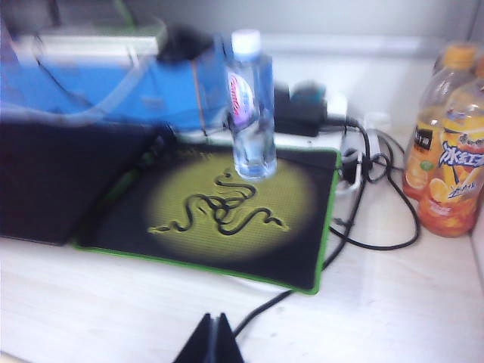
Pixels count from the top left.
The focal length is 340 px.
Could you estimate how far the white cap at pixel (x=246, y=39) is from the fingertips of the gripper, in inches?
13.2
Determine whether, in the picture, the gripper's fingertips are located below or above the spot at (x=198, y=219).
below
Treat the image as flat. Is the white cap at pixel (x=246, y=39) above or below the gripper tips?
above
